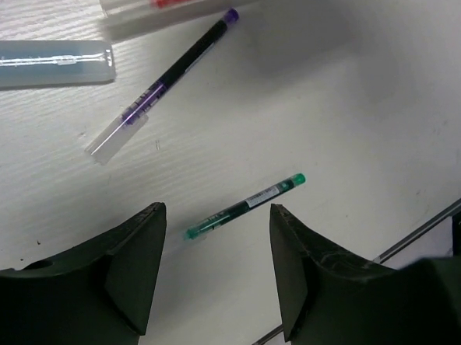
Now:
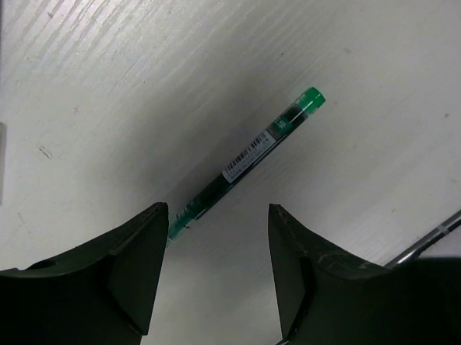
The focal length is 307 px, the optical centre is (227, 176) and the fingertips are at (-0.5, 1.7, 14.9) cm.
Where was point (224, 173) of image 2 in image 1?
[247, 201]
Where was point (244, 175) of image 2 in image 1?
[259, 205]
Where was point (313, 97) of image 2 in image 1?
[300, 177]
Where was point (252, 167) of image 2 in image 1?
[264, 202]
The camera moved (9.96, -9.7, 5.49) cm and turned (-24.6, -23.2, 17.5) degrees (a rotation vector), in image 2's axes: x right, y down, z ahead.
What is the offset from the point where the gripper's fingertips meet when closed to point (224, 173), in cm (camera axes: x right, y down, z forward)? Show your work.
In image 1: (247, 201)
Lens distortion: small
With the camera's turn undone = (247, 201) rotated by (24.6, 23.2, -17.5) degrees = (375, 28)
Disparity in x = 375 - 224 = 151 px
Pixels from centre = 375 - 227 = 148 px
Depth = (focal length · move right - pixels from centre · move ahead) / disparity = (307 · 9.96 - 148 · 5.49) / 151 = (3057.72 - 812.52) / 151 = 2245.2 / 151 = 14.9 cm
Right of the camera = (x - centre x) · depth / focal length = (224 - 227) · 14.9 / 307 = -0.1 cm
Down from the camera = (y - centre y) · depth / focal length = (173 - 176) · 14.9 / 307 = -0.1 cm
From the fingertips = (right, down, depth) - fingertips = (-0.1, -0.1, 14.9) - (-0.5, 1.7, 14.9) = (0.4, -1.8, 0.0) cm
Between the fingers? maybe
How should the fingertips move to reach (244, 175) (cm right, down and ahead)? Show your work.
In image 1: (259, 205)
Lens distortion: small
With the camera's turn undone = (259, 205) rotated by (24.6, 23.2, -17.5) degrees = (392, 27)
Disparity in x = 392 - 244 = 148 px
Pixels from centre = 392 - 227 = 165 px
Depth = (focal length · move right - pixels from centre · move ahead) / disparity = (307 · 9.96 - 165 · 5.49) / 148 = (3057.72 - 905.85) / 148 = 2151.87 / 148 = 14.5 cm
Right of the camera = (x - centre x) · depth / focal length = (244 - 227) · 14.5 / 307 = 0.8 cm
Down from the camera = (y - centre y) · depth / focal length = (175 - 176) · 14.5 / 307 = 0.0 cm
From the fingertips = (right, down, depth) - fingertips = (0.8, 0.0, 14.5) - (-0.5, 1.7, 14.9) = (1.3, -1.7, -0.4) cm
Between the fingers? maybe
